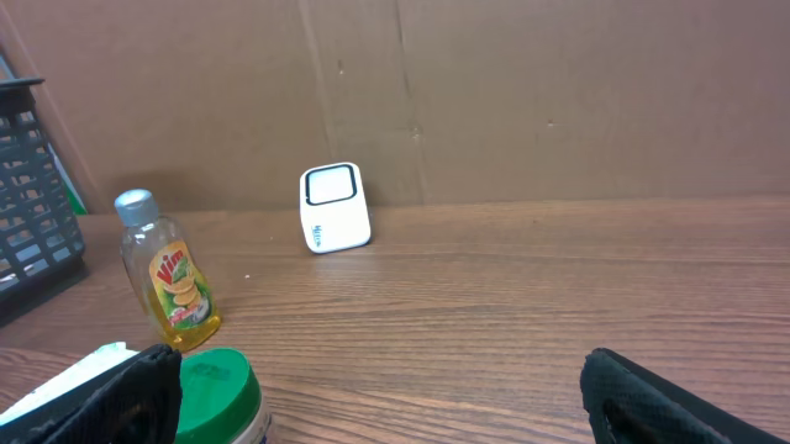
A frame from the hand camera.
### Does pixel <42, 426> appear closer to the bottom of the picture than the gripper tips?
Yes.

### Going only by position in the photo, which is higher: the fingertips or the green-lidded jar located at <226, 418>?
The fingertips are higher in the photo.

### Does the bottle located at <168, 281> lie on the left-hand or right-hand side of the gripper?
Left, I think.

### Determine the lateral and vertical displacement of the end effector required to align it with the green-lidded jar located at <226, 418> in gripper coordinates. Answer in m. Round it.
Shift 0.09 metres left and 0.13 metres down.

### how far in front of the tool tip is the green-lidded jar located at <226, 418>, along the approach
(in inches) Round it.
3 inches forward.

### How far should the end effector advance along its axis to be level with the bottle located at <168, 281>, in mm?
Something like 248 millimetres.

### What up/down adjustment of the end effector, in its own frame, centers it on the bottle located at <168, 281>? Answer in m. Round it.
It's 0.14 metres down.

